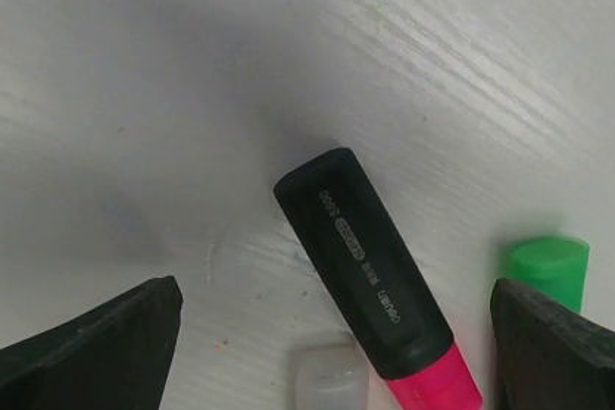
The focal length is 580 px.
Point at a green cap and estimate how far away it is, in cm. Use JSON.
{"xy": [550, 265], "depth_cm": 17.6}
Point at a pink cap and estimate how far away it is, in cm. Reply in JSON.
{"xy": [439, 397], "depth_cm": 18.4}
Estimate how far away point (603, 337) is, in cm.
10.1
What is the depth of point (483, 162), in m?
0.170
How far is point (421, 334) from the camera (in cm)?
17.1
